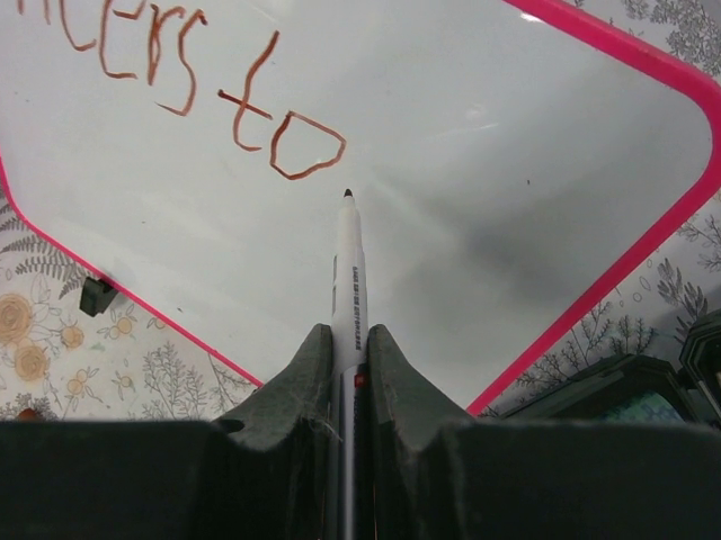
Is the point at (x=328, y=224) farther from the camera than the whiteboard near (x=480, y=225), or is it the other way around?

My answer is the point at (x=328, y=224).

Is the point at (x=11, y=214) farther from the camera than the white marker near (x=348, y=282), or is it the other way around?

My answer is the point at (x=11, y=214).

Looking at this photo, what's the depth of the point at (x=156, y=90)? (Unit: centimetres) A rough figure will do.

It's 22 centimetres away.

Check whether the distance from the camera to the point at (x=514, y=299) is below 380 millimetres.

yes

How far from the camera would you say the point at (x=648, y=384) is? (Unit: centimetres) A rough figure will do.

29 centimetres from the camera.

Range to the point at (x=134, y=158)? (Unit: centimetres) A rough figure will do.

Close to 25 centimetres.

